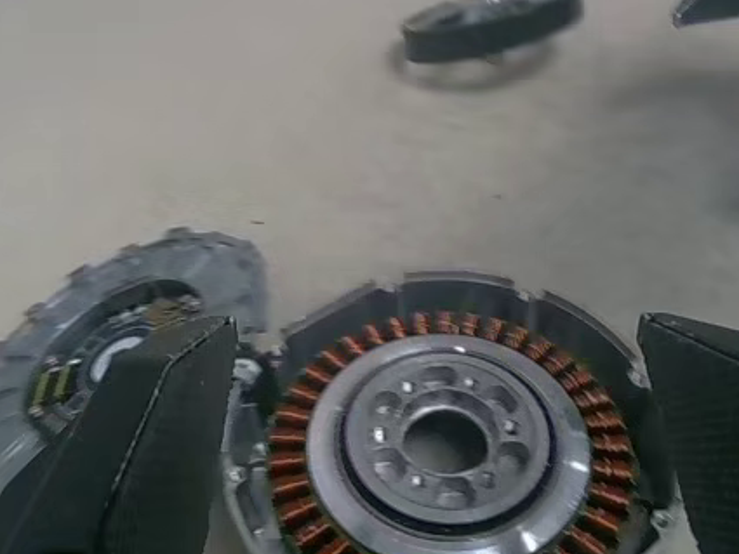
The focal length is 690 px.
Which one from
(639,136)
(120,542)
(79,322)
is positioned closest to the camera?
(120,542)

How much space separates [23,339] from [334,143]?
0.460 ft

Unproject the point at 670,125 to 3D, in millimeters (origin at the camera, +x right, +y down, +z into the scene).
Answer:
(118, -59, 270)

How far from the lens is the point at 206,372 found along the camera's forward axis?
0.088m

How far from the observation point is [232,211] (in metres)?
0.244

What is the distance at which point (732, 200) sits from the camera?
0.232 metres

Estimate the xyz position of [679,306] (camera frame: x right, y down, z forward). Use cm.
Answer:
(8.8, 0.9, 19.6)

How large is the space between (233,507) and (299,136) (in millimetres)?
181

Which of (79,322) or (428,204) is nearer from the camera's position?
(79,322)

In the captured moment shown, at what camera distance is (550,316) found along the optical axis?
0.550 ft

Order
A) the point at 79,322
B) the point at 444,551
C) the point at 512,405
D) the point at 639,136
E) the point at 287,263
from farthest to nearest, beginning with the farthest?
the point at 639,136 → the point at 287,263 → the point at 79,322 → the point at 512,405 → the point at 444,551

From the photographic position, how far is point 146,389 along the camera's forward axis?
0.072 m

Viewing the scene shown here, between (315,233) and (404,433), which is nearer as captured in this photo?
(404,433)

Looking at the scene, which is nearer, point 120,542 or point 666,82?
point 120,542

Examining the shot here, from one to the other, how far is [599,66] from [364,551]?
0.258 metres

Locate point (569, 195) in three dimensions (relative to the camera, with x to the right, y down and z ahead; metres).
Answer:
(0.069, -0.028, 0.238)

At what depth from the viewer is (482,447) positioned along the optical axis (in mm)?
147

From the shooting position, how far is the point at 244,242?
0.191 metres

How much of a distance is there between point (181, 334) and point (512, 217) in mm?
161

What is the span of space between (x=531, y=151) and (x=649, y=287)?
0.080m

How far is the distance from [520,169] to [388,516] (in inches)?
6.21

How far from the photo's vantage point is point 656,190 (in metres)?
0.238

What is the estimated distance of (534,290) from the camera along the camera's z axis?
20.4 cm
